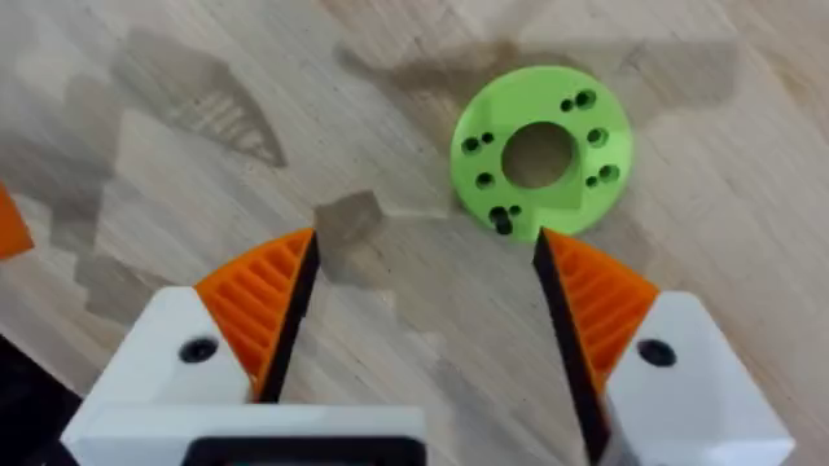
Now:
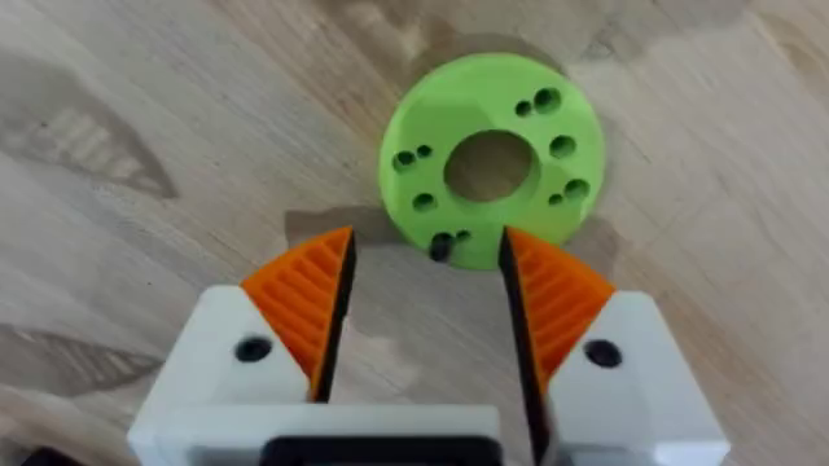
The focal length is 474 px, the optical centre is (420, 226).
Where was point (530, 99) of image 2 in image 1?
[572, 97]
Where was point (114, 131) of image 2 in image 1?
[248, 110]
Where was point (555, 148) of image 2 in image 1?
[591, 139]
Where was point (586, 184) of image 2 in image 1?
[616, 169]
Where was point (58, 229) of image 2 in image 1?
[188, 187]
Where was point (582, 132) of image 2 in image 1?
[613, 126]
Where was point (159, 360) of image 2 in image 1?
hidden
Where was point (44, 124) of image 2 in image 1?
[197, 102]
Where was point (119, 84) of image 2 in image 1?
[259, 75]
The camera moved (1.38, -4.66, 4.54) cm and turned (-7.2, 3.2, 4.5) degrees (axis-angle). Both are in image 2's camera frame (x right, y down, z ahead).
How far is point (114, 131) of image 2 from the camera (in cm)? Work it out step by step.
In image 1: (248, 110)
Lens distortion: small
With the camera's turn undone = (248, 110) rotated by (7.2, -3.2, -4.5) degrees = (198, 57)
Parallax in x = 198 − 114 = 84 px
Pixels from centre = 198 − 420 = -222 px
Depth = (focal length × move right − pixels from centre × move ahead) ÷ parallax = (474 × 1.38 − (-222) × 4.54) ÷ 84 = (654.12 − (-1007.88)) ÷ 84 = 1662 ÷ 84 = 19.8 cm
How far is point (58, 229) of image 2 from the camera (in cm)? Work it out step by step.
In image 1: (188, 187)
Lens distortion: small
With the camera's turn undone = (188, 187) rotated by (7.2, -3.2, -4.5) degrees = (145, 144)
Parallax in x = 145 − 58 = 87 px
Pixels from centre = 145 − 420 = -275 px
Depth = (focal length × move right − pixels from centre × move ahead) ÷ parallax = (474 × 1.38 − (-275) × 4.54) ÷ 87 = (654.12 − (-1248.5)) ÷ 87 = 1902.62 ÷ 87 = 21.9 cm
